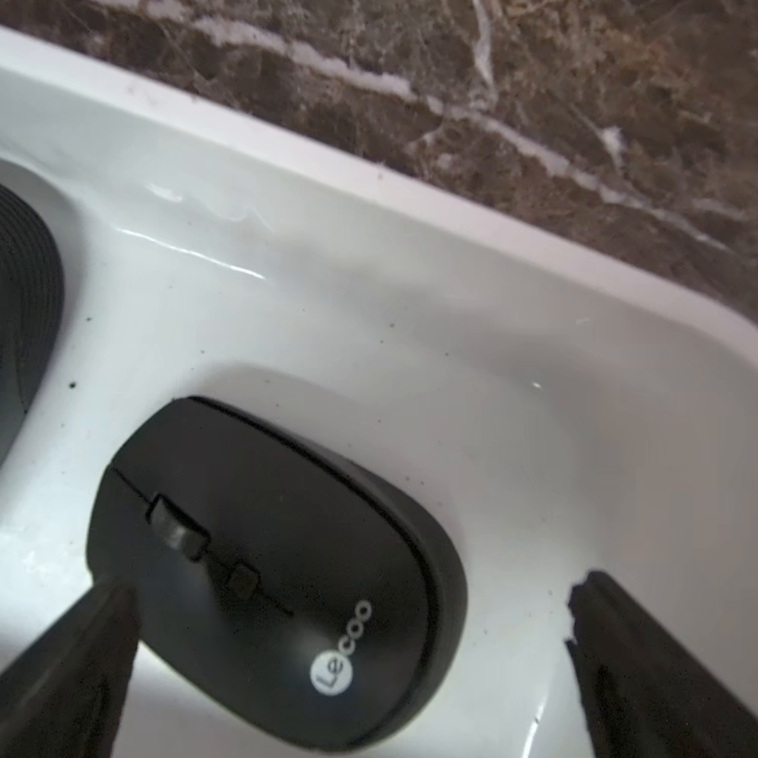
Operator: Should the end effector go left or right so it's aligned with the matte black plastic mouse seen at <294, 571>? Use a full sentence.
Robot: Aligning the TCP with the matte black plastic mouse seen at <294, 571> requires a shift to the left.
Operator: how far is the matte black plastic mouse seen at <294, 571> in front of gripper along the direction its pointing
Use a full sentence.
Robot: Measured along the approach axis, the fingertips are short of the matte black plastic mouse seen at <294, 571> by 1.8 cm.
